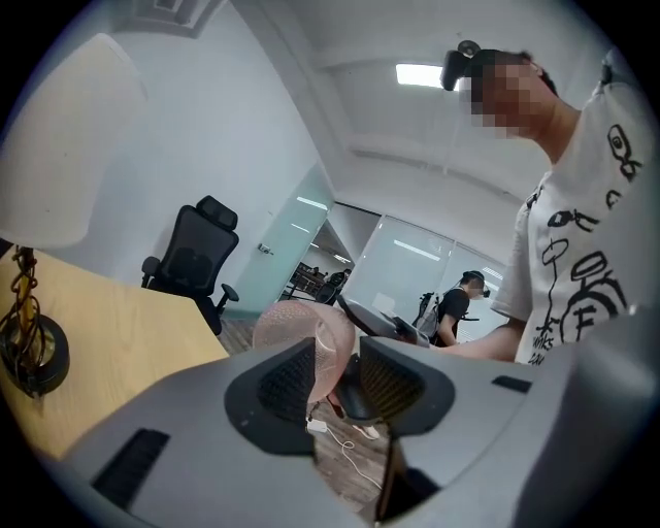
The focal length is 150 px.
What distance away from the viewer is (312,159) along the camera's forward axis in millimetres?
1847

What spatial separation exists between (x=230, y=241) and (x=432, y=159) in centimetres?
280.7

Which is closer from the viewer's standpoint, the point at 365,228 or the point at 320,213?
the point at 320,213

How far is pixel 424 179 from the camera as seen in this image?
217.5cm

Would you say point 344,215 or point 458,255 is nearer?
point 458,255

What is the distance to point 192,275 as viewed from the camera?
36.98 inches

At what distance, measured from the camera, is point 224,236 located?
111.3cm

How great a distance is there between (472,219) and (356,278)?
1.970m

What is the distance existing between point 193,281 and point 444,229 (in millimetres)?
2870

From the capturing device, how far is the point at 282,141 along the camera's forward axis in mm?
1394

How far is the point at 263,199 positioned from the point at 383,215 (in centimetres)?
165.4

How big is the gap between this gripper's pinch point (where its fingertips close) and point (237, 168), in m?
1.674

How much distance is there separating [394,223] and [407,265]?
0.654 metres

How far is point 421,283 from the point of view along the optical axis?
5.954ft

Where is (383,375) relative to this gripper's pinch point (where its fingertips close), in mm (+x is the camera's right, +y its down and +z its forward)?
(23, 18, -26)

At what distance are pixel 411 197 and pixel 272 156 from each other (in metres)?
2.016

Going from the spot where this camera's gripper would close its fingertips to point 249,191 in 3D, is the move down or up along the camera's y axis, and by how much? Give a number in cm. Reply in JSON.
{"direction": "up", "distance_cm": 77.9}

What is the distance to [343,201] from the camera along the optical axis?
250.6cm

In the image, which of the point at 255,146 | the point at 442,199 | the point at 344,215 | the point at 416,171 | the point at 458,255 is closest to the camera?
the point at 255,146

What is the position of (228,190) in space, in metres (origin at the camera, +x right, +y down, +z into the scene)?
(-0.968, -0.675, 1.210)

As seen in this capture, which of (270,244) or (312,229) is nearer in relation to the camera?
(270,244)

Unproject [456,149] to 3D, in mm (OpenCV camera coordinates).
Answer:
(1726, -1604, 1553)

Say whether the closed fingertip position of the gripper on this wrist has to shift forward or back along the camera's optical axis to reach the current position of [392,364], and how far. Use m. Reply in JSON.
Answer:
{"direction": "back", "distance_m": 0.033}

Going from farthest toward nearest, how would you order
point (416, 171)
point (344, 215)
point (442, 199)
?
point (344, 215) > point (416, 171) > point (442, 199)

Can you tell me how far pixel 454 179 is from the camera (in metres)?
2.009

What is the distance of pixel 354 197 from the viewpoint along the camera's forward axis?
2.466 meters

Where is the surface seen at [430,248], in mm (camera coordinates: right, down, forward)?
(1309, -203, 1901)
